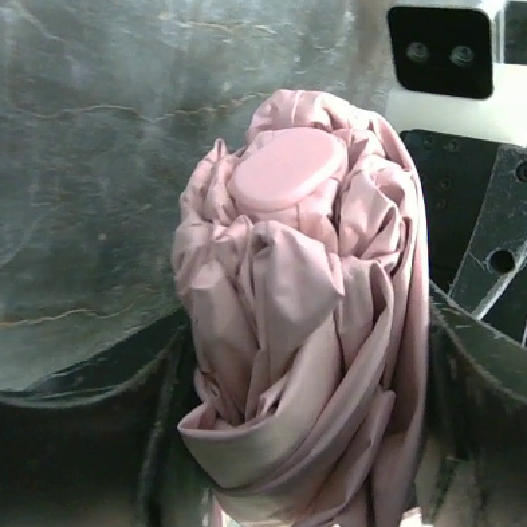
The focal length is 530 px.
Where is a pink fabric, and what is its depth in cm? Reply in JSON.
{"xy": [305, 298], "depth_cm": 8.7}
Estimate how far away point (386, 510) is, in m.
0.093
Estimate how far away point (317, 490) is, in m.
0.095
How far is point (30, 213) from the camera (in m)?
0.107
